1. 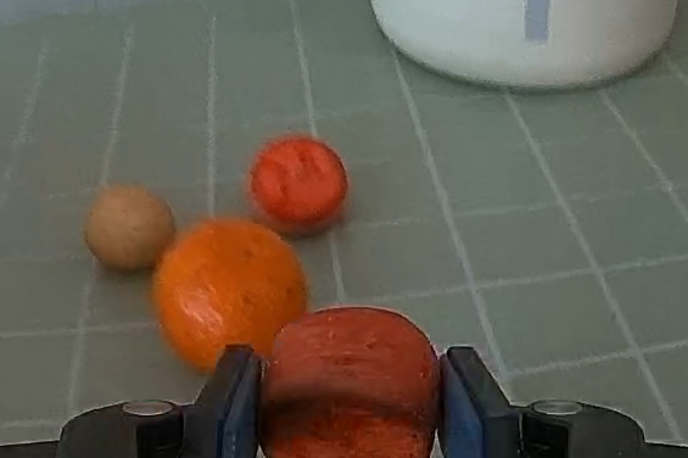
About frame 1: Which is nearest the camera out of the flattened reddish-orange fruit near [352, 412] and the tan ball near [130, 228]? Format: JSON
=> {"answer": "flattened reddish-orange fruit"}
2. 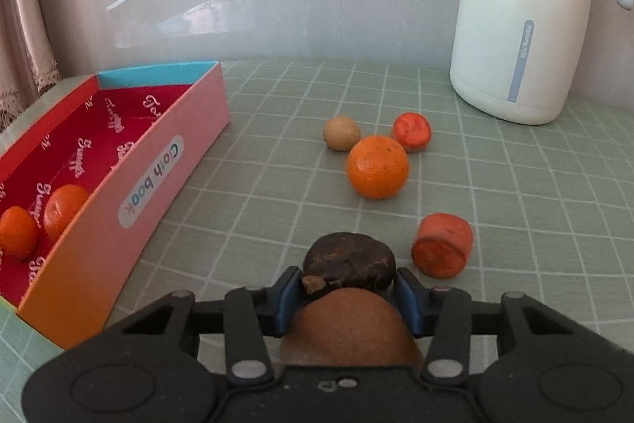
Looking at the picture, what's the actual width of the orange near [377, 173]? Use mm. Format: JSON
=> {"answer_mm": 38}
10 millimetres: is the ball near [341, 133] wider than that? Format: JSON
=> {"answer": true}
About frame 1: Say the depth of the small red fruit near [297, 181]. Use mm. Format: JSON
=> {"answer_mm": 268}
